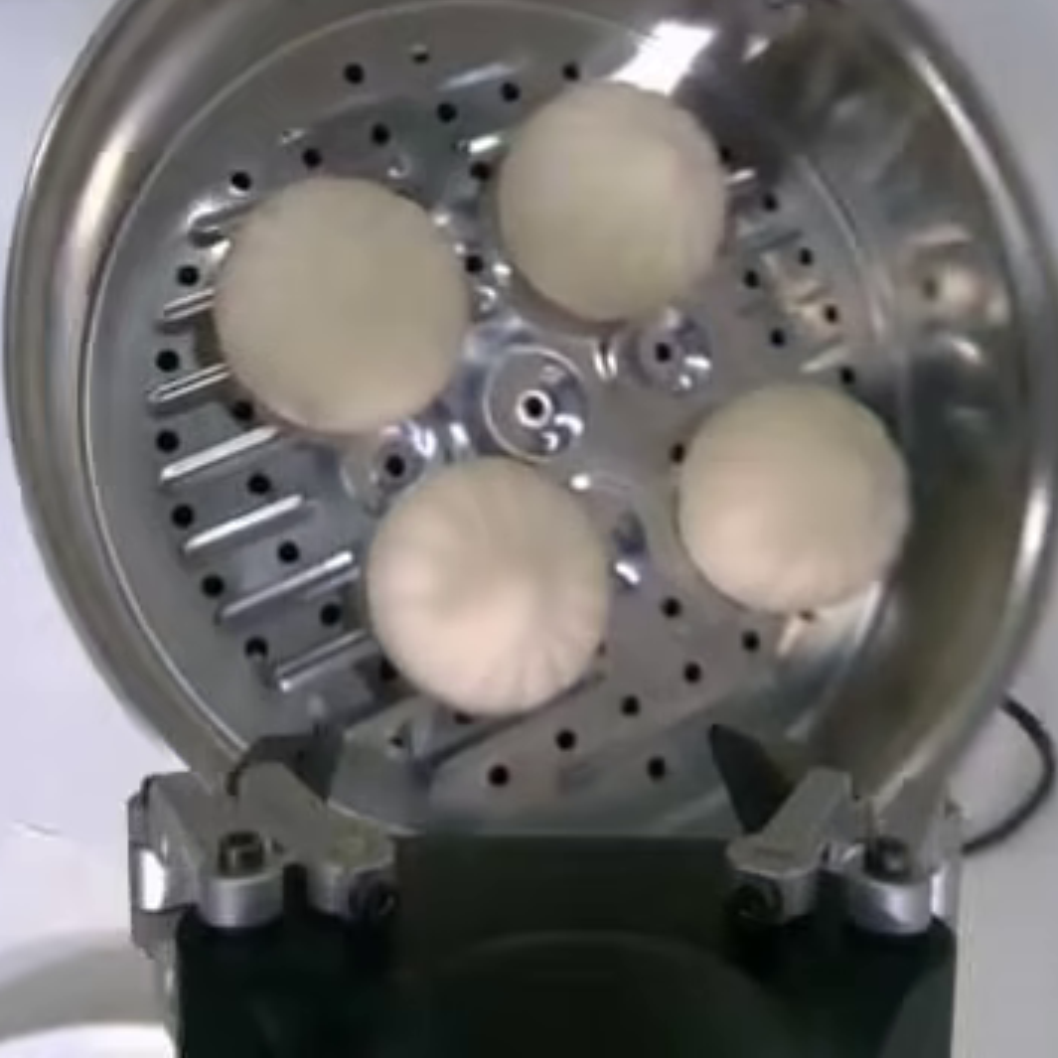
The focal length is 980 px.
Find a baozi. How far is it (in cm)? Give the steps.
Location: (484, 579)
Opposite edges: (487, 460), (487, 713)
Apparent span = 713 - 460 = 253 px
Physical span ≈ 7.2 cm
Distance = focal length × physical span / apparent span = 980 × 7.2 / 253 = 27.9 cm
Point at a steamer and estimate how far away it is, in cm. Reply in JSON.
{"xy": [87, 204], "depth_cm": 25.2}
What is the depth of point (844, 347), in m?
0.349
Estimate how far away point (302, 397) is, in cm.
28.0
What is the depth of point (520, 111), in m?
0.334
